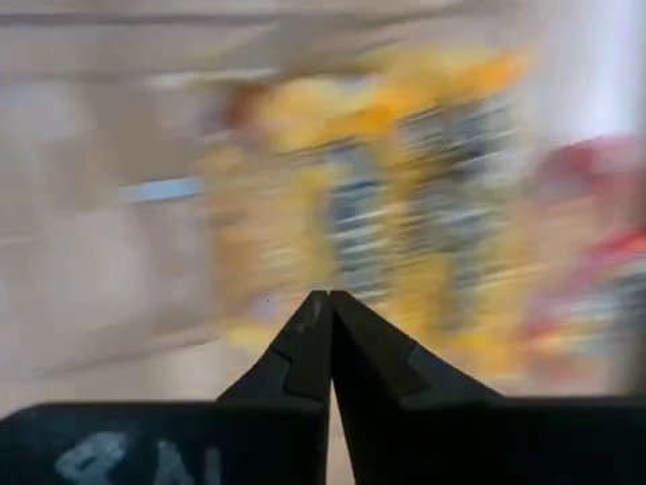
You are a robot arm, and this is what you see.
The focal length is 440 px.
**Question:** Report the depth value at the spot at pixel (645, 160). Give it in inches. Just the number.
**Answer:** 13.5

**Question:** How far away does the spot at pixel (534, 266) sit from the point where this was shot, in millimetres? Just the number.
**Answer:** 307

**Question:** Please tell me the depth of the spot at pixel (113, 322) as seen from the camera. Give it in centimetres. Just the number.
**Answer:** 22.5

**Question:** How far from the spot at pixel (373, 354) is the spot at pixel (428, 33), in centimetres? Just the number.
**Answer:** 23.0

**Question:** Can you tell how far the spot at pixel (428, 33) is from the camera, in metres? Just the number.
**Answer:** 0.251

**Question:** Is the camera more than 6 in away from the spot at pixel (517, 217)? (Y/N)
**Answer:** Y

